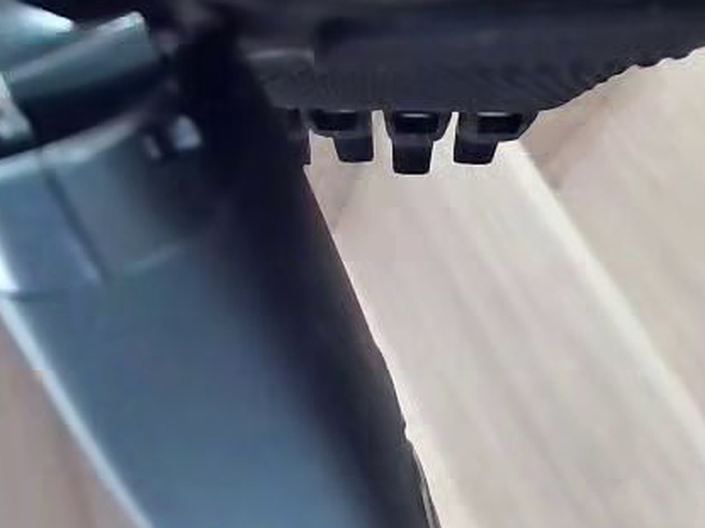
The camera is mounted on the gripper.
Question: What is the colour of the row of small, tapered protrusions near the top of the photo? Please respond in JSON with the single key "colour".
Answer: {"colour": "black"}

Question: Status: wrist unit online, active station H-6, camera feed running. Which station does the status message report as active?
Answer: Station H-6

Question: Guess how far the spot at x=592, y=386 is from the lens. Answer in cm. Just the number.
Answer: 37.4

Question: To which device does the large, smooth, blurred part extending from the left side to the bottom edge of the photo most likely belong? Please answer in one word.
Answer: Gripper

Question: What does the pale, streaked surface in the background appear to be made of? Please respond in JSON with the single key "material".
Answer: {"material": "wood"}

